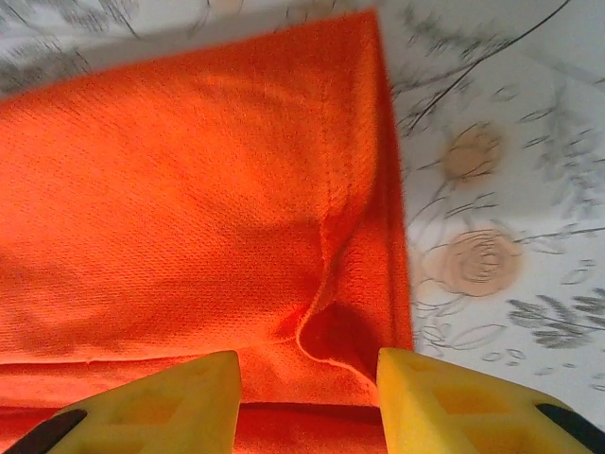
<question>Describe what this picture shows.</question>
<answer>A folded orange-red fabric item lies on a pale surface printed with flowers and leaves, with two yellow gripper fingers at the bottom of the view.</answer>
<question>Estimate how far from the lens point (36, 410) is. Tell me briefly.</question>
<answer>Maybe 15.6 cm.</answer>
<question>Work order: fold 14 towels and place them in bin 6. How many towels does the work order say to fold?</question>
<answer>14 towels</answer>
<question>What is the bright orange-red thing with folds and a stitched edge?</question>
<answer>It is a piece of folded fabric.</answer>
<question>depth of point (112, 300)
Tell me briefly.</question>
<answer>It's about 13.5 cm away.</answer>
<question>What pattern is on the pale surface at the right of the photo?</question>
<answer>It has a floral print with peach-coloured flowers and grey leaves and stems.</answer>
<question>Does the camera see the spot located at (189, 189) at a greater distance than point (129, 400)? Yes or no?</question>
<answer>Yes.</answer>
